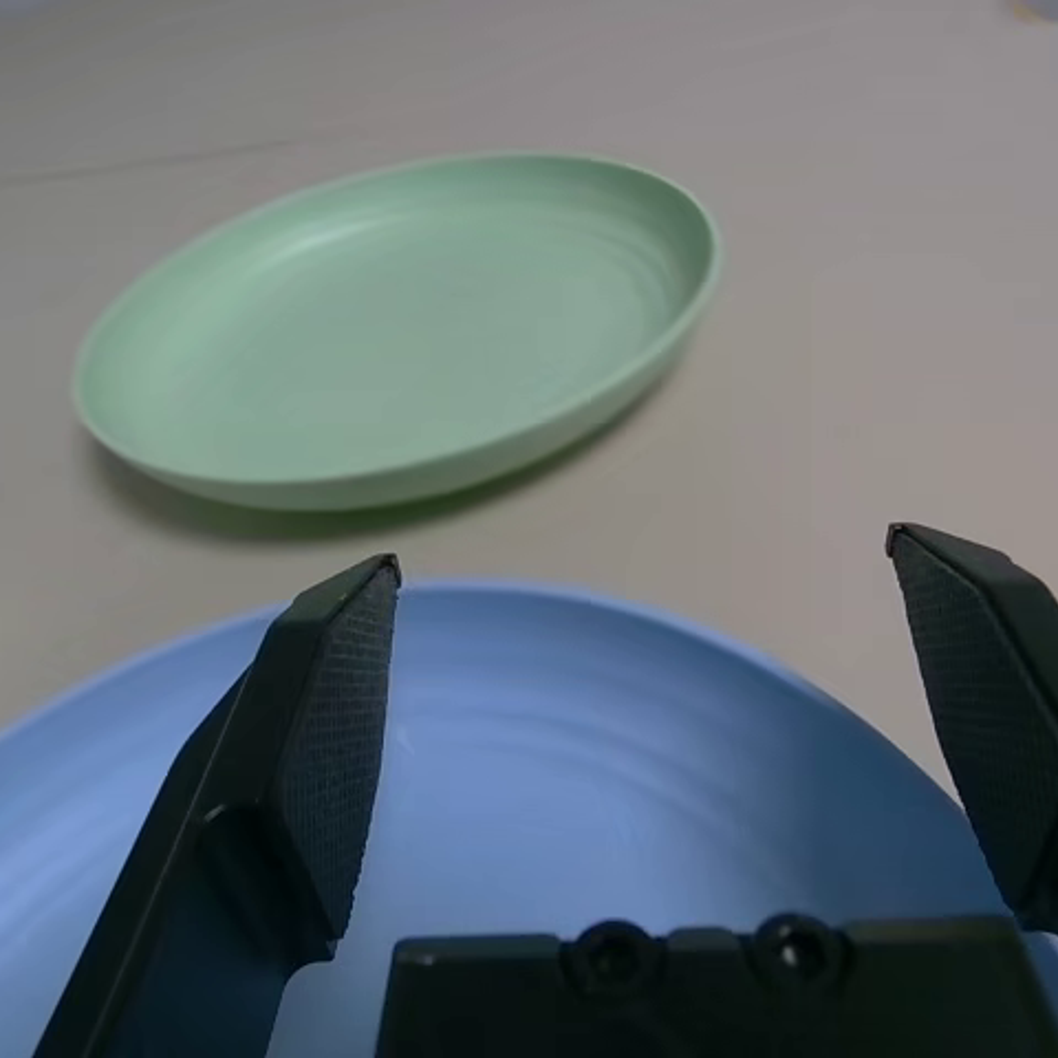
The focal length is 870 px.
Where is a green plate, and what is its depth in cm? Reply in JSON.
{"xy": [393, 336], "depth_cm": 25.4}
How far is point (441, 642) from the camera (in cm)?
16.5
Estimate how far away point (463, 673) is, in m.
0.161
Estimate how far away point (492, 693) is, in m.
0.158
